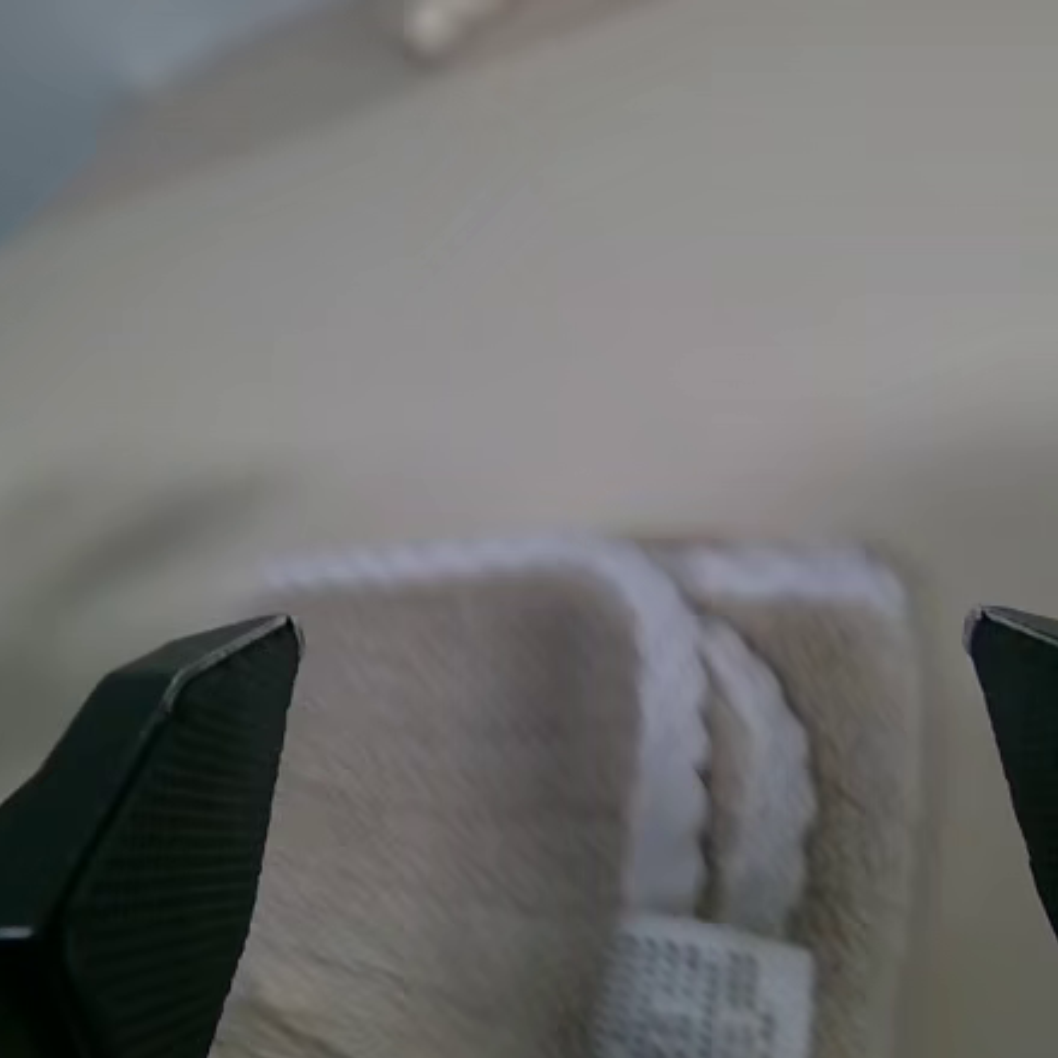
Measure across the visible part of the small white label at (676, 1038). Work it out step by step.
Real size ≈ 3.3 cm
Opposite edges: (597, 1032), (810, 1049)
Size in the image = √((810 - 597)² + (1049 - 1032)²) = 214 px
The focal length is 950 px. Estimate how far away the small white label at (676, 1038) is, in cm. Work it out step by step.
Depth = focal length × real size / size in the image = 950 × 3.3 / 214 = 14.6 cm
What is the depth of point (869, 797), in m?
0.15
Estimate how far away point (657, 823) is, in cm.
16.2
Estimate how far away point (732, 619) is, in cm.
17.9
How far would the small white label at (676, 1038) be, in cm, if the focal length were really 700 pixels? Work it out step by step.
Depth = focal length × real size / size in the image = 700 × 3.3 / 214 = 10.8 cm
